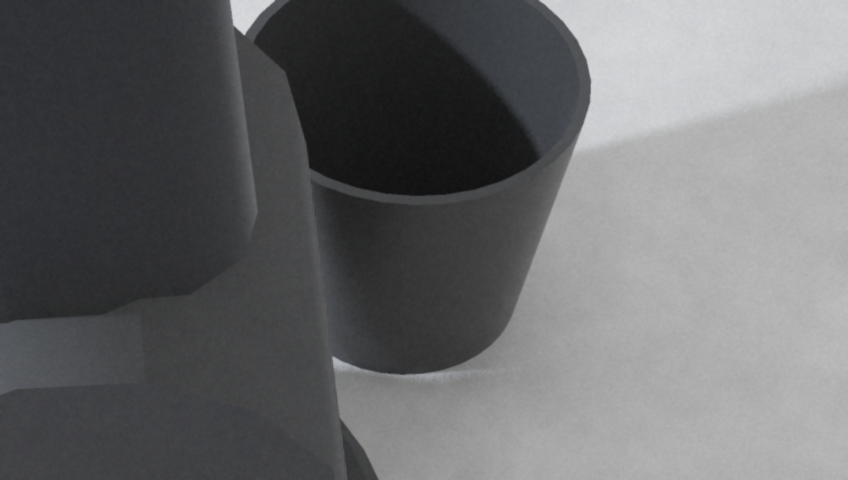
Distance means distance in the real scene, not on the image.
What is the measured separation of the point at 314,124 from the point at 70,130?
9.86 inches

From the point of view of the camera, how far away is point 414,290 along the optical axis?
68.6 cm

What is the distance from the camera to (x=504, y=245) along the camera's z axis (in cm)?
68.3

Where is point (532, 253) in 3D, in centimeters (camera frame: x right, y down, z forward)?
(2.9, 0.4, 70.8)

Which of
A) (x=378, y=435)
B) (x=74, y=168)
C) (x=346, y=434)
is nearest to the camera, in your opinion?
(x=74, y=168)

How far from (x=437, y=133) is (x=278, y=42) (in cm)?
6.2

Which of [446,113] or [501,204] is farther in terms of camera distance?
[446,113]

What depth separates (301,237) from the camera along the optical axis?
1.890 ft

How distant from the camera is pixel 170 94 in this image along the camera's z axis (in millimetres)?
495

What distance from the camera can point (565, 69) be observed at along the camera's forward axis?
2.292 ft

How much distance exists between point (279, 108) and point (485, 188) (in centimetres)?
7.7

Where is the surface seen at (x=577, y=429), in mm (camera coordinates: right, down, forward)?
(41, 50, 710)

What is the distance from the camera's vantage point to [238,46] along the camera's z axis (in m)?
0.60

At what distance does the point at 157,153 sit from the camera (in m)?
0.50

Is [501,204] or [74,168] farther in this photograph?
[501,204]

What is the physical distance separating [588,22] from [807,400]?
0.16 m

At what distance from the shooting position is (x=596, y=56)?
2.665 ft

